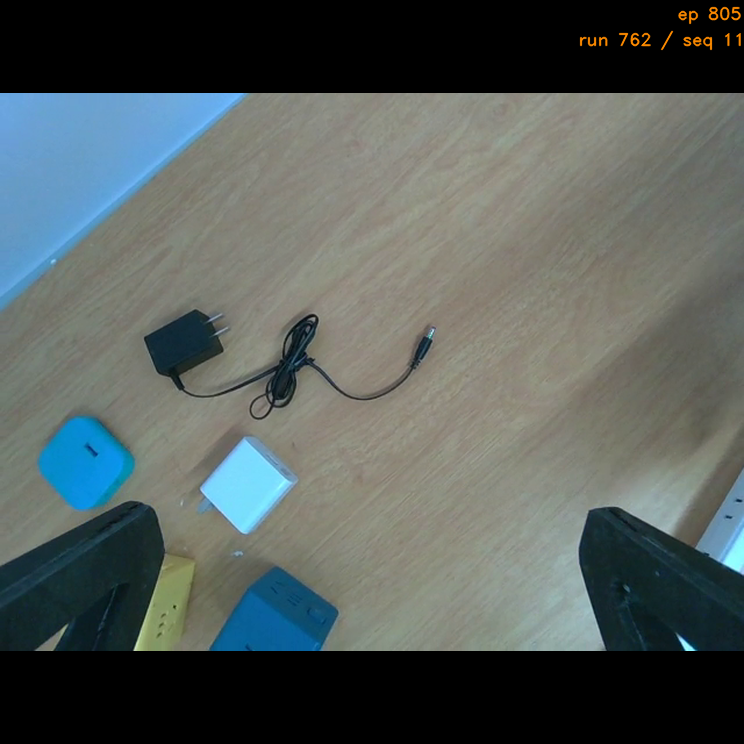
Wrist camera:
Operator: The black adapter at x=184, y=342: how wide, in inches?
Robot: 1.5
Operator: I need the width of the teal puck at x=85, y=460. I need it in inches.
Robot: 2.7
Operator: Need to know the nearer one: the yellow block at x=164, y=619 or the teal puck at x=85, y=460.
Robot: yellow block
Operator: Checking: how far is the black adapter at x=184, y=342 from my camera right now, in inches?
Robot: 13.9
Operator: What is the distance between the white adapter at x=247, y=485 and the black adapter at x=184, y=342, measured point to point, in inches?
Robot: 4.8
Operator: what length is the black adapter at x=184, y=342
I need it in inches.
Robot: 2.2
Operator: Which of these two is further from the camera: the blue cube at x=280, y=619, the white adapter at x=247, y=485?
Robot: white adapter
